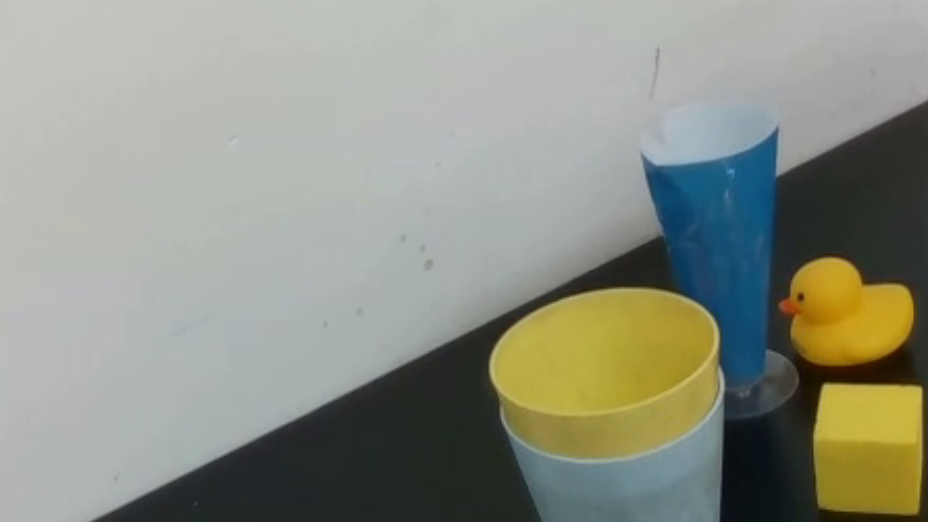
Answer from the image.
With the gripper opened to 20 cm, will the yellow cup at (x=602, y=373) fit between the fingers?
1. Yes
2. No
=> 1
